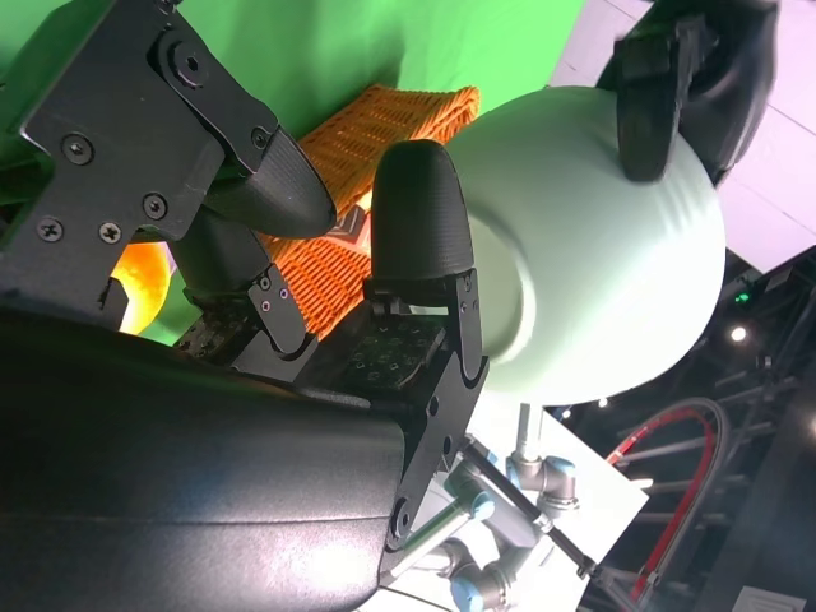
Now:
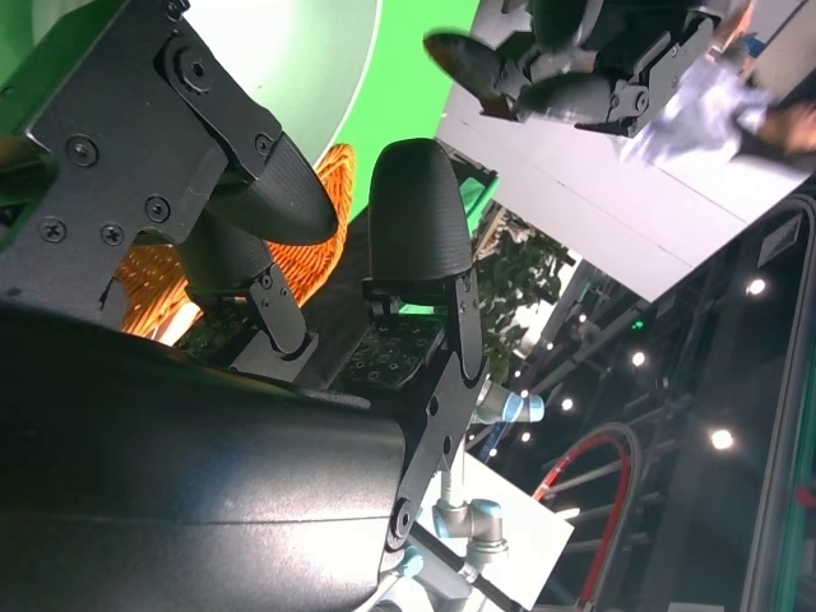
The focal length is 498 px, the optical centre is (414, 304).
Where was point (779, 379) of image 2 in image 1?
out of view
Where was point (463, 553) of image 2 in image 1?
[535, 505]
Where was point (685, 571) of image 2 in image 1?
[765, 559]
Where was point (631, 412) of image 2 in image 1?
[723, 389]
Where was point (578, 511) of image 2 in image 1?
[651, 483]
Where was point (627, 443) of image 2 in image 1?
[715, 420]
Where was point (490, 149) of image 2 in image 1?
hidden
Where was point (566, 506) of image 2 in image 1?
[640, 476]
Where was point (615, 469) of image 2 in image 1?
[697, 446]
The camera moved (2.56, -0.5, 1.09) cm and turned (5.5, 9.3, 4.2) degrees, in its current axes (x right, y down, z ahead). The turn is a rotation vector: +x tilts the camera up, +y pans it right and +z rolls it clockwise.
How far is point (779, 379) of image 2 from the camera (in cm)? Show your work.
In image 1: out of view, so can't triangulate
Estimated depth ≈ 348.7 cm
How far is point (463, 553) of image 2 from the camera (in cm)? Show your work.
In image 1: (535, 505)
Lens distortion: small
With the camera's turn undone = (535, 505) rotated by (-5.5, -9.3, -4.2) degrees = (472, 549)
Shift in x = 472 − 463 = 9 px, too small to triangulate
Estimated depth ≈ 169.5 cm
